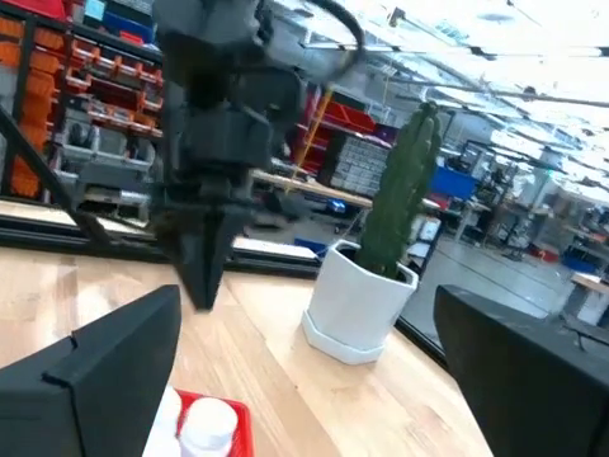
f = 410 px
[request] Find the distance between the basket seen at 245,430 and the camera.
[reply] around 32.3 centimeters
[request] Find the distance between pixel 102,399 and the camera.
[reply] around 6.3 centimeters
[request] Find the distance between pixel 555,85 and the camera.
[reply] around 526.0 centimeters
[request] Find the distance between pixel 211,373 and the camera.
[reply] around 45.3 centimeters
